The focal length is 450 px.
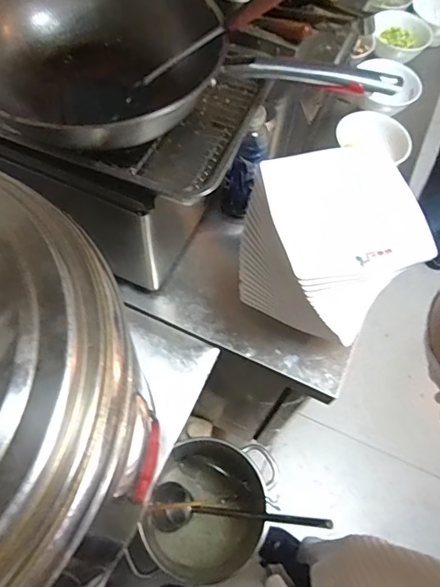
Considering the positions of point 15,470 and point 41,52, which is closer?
point 15,470

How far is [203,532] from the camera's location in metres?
1.194

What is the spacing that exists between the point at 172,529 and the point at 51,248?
3.469 feet

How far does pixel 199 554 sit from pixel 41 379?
1.060m

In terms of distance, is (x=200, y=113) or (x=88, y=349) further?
(x=200, y=113)

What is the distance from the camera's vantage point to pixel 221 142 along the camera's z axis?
1.999 ft

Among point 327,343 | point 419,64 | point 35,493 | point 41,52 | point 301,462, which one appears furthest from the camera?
point 301,462

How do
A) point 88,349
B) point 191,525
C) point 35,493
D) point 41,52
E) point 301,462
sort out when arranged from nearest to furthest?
1. point 35,493
2. point 88,349
3. point 41,52
4. point 191,525
5. point 301,462

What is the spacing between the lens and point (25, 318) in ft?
1.145

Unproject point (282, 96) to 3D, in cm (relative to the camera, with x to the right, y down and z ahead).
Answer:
(11.0, -34.9, 80.4)

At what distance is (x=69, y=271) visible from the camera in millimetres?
382

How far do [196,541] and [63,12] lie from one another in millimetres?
1199

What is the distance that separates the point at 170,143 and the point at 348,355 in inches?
16.83

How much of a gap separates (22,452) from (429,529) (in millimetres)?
1380

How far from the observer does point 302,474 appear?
4.641 feet

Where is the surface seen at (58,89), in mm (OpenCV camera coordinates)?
(-224, -283, 631)

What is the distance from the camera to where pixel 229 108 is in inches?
25.39

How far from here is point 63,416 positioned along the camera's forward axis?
328 mm

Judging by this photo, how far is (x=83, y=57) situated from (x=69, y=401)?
54.1 centimetres

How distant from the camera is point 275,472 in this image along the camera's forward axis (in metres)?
1.184

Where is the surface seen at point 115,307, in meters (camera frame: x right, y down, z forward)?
(-0.092, 0.012, 0.400)

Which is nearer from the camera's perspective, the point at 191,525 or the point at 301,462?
the point at 191,525

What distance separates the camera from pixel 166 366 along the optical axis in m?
0.735
